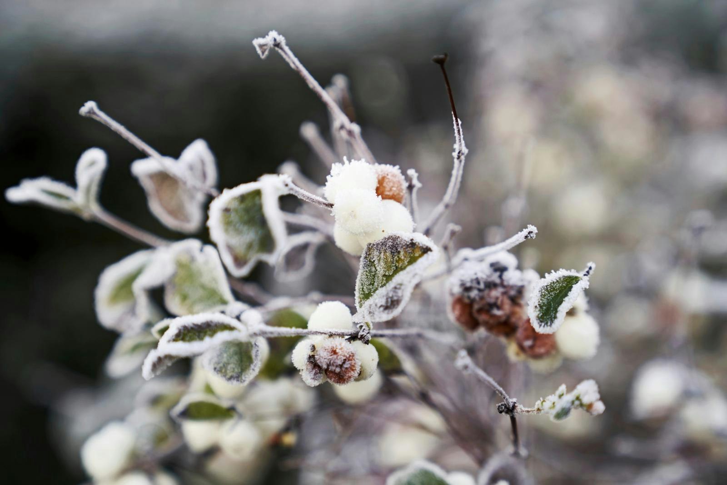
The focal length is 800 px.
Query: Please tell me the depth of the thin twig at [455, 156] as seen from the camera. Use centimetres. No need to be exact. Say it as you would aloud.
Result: Nineteen centimetres.
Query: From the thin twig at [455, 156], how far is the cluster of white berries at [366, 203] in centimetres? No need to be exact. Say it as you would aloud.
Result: Three centimetres.
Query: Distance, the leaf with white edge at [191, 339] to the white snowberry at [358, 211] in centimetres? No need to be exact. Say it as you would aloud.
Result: Five centimetres.
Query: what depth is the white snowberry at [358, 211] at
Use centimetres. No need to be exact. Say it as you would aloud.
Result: Seventeen centimetres.
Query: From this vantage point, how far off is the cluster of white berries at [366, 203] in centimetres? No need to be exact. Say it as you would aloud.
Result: Seventeen centimetres.
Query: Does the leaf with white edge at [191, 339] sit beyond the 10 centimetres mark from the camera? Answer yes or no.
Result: Yes.
